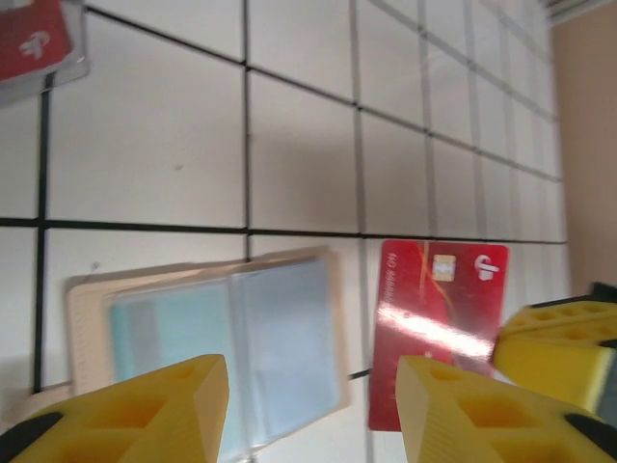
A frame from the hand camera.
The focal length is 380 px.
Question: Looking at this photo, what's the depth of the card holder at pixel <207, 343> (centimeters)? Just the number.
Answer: 19.1

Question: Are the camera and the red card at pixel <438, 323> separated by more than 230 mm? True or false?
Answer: False.

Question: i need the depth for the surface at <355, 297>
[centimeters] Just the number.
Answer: 27.6

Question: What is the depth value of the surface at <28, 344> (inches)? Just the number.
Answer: 5.9

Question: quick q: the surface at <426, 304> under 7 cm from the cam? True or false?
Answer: False.

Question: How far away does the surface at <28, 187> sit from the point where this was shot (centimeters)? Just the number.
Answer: 15.4

